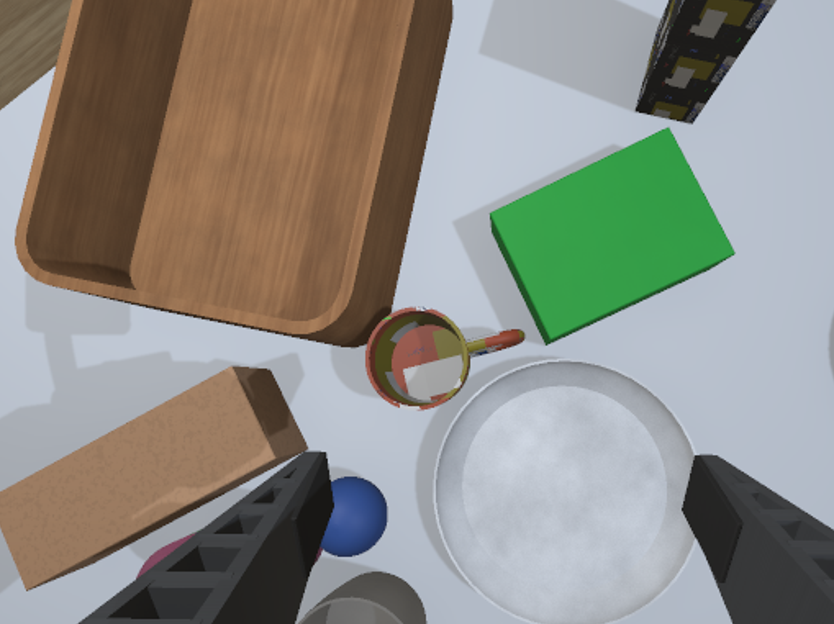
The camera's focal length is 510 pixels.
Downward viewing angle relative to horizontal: 76 degrees
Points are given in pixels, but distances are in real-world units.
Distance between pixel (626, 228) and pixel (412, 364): 7.3 inches
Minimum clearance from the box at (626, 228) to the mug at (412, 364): 0.5 inches
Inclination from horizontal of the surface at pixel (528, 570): 0 degrees
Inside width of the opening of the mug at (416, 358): 2.6 inches
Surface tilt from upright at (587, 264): 90 degrees
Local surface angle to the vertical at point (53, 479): 90 degrees
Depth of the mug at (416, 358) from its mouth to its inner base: 2.1 inches
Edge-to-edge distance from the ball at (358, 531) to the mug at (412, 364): 2.5 inches
